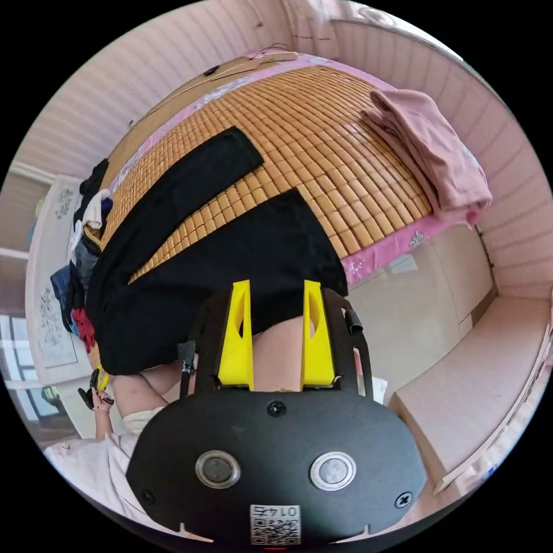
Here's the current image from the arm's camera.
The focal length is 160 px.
Of point [353, 237] and the black long pants located at [219, 253], which has the smaller depth? Use a full sentence.
Between point [353, 237] and the black long pants located at [219, 253], the one more in the foreground is point [353, 237].
Which is closer to the camera if you compare point [291, 243] and point [409, 266]? Use a full sentence.
Between point [291, 243] and point [409, 266], the one more in the foreground is point [291, 243].
Judge whether point [245, 276] lies more than 200 mm away from the camera.
yes
Is it more than 100 mm from the camera to point [252, 254]?
yes
What's the depth to point [220, 266]? Use a full sentence.
The distance from the camera to point [220, 266] is 316 mm.
